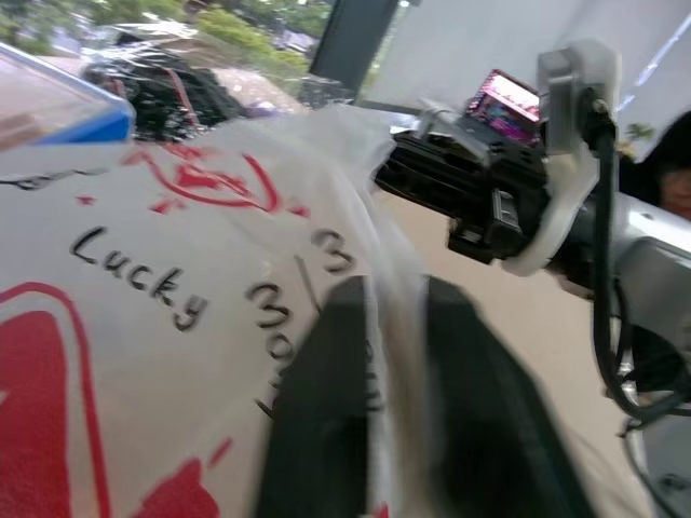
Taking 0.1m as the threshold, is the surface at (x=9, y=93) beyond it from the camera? Yes
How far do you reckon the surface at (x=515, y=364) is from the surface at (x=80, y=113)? 0.325m
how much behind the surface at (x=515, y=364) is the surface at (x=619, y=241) 0.112m
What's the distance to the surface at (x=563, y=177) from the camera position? 0.174m
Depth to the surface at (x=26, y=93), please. 0.279m
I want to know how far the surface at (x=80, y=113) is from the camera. 0.286m
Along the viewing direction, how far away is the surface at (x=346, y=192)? 0.135m
